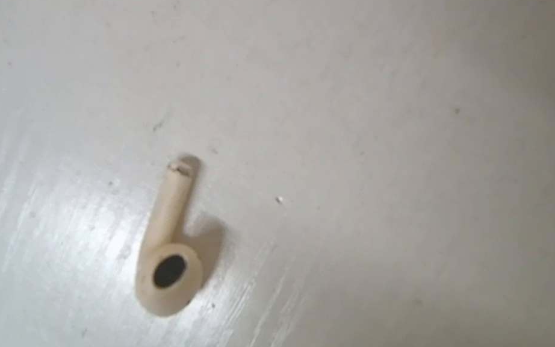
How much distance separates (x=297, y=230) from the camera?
0.092 meters

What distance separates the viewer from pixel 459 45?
0.088m

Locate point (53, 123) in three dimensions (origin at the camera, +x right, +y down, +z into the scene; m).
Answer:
(-0.053, -0.011, 0.097)

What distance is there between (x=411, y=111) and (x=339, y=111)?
1.5 centimetres

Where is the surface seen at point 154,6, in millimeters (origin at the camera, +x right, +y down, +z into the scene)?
(-27, -34, 93)

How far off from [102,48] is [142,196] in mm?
33

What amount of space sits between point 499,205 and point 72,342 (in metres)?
0.106

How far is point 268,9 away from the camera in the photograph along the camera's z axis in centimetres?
9.1

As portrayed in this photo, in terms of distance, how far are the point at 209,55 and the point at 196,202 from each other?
3.1 cm

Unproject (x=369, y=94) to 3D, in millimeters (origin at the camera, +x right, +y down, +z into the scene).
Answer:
(20, -15, 90)

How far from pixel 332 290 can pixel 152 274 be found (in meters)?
0.040

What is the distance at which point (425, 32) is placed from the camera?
0.088 metres

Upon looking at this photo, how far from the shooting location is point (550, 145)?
0.087 meters

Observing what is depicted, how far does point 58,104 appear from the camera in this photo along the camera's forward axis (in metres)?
0.096

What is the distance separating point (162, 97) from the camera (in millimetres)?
94

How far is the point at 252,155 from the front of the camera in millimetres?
92

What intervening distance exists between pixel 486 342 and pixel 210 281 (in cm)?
6.4

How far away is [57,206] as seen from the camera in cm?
9.7
